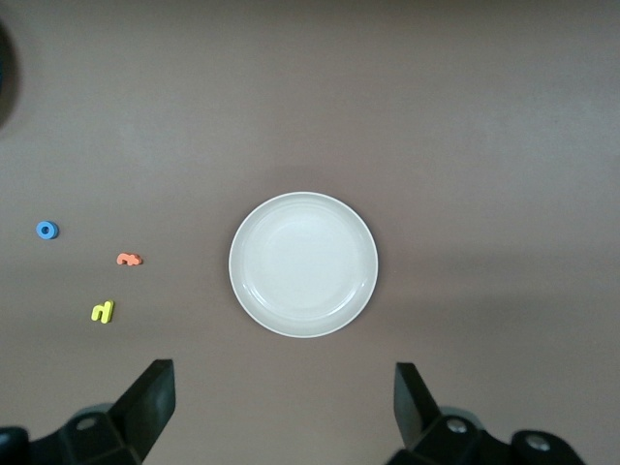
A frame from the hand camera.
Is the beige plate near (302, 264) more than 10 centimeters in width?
yes
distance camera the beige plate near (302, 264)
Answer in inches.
20.5
